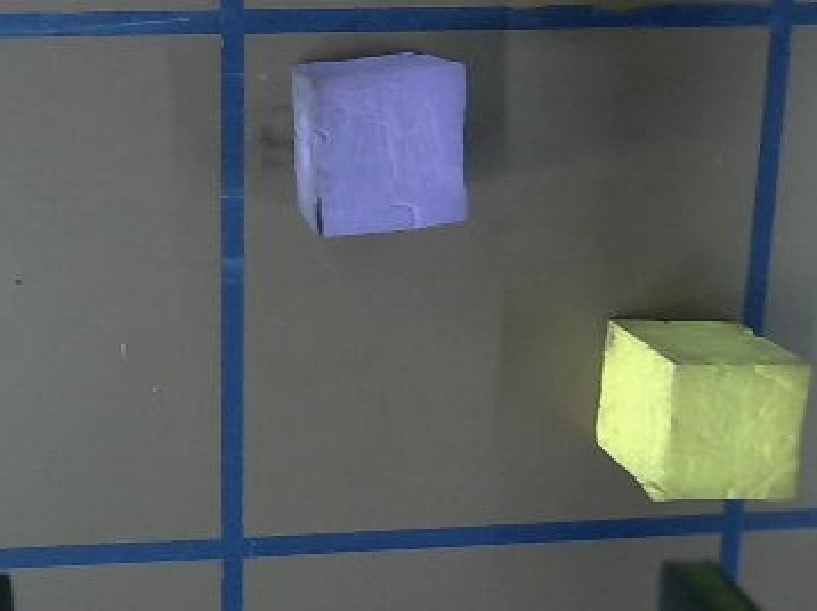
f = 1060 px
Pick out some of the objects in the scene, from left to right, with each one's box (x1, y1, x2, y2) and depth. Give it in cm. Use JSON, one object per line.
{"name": "purple cube", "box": [292, 52, 468, 237], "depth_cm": 39.4}
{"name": "yellow cube", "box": [598, 319, 810, 502], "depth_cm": 42.6}

